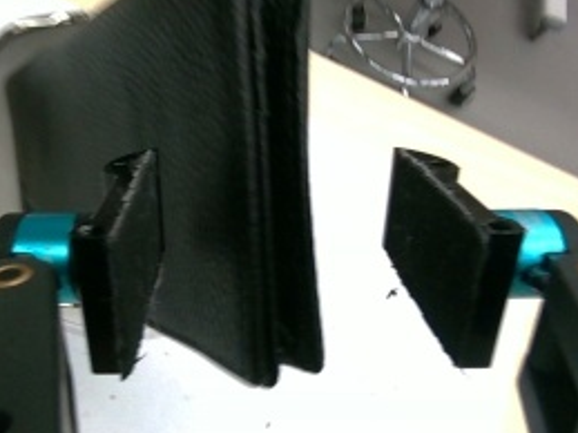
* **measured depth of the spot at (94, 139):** 164 millimetres
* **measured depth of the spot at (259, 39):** 106 millimetres
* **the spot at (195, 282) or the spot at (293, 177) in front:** The spot at (293, 177)
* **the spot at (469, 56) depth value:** 1255 millimetres
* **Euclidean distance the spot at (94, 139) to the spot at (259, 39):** 86 millimetres
